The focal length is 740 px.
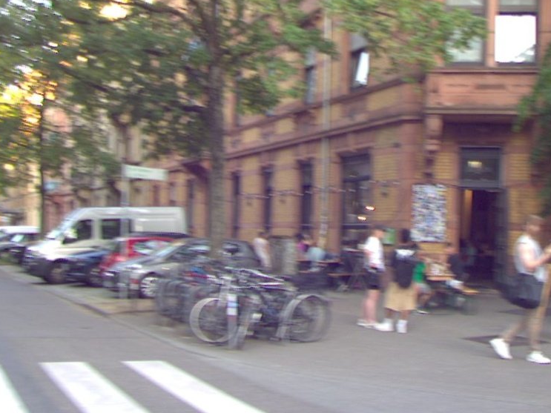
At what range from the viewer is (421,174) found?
18.5 meters

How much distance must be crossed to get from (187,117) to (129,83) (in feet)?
8.83

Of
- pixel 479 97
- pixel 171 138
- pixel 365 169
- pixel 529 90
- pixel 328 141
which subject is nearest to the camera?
pixel 529 90

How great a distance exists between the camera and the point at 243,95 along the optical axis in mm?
20527

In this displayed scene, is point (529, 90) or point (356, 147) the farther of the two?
point (356, 147)

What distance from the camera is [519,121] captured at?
18.2m

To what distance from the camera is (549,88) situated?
1457 cm

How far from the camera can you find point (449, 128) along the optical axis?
726 inches

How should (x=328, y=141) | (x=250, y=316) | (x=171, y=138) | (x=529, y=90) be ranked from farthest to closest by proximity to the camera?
(x=328, y=141)
(x=171, y=138)
(x=529, y=90)
(x=250, y=316)

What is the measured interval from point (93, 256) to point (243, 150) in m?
7.96

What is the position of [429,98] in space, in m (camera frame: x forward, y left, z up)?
(17.61, -3.65, 2.47)

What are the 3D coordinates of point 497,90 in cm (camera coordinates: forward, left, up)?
(1731, -520, 262)

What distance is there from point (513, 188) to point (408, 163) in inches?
104

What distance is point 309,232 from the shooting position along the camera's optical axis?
2223cm

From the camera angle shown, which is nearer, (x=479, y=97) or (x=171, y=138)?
(x=479, y=97)

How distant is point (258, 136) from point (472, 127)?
32.1 ft

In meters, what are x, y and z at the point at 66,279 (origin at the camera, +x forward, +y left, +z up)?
(23.46, 6.67, -2.25)

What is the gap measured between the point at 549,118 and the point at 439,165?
2.91 metres

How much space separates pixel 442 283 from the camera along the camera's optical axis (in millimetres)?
15763

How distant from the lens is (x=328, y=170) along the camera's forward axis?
21.9 m

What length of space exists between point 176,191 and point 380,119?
55.0 feet

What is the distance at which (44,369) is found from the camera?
8.07 m

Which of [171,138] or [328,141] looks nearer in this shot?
[171,138]
